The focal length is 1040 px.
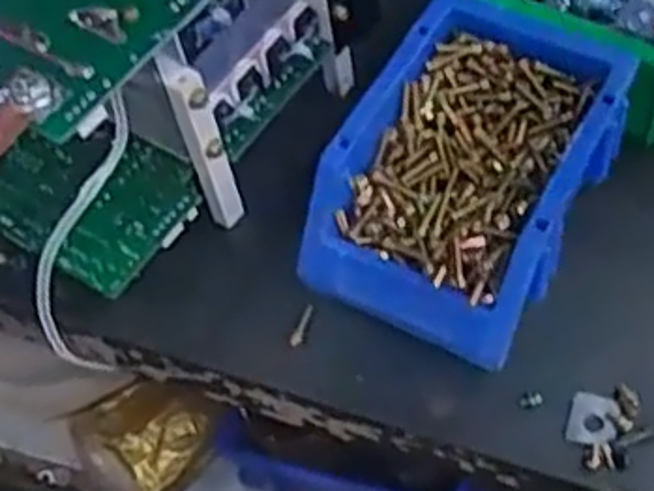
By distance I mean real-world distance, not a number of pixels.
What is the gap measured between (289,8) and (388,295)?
147mm

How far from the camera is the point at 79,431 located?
838 millimetres

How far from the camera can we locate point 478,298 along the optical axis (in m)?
0.446

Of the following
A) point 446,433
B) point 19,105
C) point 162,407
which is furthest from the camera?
point 162,407

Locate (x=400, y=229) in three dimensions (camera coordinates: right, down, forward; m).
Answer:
(0.033, -0.007, 0.467)

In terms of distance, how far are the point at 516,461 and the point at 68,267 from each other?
0.711ft

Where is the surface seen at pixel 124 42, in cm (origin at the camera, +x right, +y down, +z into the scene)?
(-7.8, -8.0, 42.0)

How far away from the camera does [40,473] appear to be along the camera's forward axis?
0.898 m

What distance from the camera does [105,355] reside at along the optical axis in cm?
50.8

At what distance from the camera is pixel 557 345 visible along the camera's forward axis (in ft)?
1.558

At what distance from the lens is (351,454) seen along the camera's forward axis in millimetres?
772

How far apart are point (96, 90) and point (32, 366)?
0.522 metres

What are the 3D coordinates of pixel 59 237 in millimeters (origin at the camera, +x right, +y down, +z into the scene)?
(-117, -4, 480)

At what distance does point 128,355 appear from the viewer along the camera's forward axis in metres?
0.501

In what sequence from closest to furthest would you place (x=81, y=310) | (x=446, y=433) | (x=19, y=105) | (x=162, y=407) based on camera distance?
1. (x=19, y=105)
2. (x=446, y=433)
3. (x=81, y=310)
4. (x=162, y=407)

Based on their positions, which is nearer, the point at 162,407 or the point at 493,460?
the point at 493,460

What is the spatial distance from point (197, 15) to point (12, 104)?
0.080 meters

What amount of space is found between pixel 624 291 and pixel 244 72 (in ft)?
0.682

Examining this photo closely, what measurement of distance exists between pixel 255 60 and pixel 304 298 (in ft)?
0.378

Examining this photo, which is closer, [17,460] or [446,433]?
[446,433]

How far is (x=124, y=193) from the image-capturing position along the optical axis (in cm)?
49.9

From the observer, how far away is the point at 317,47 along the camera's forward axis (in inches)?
20.70

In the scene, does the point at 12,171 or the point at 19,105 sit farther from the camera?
the point at 12,171
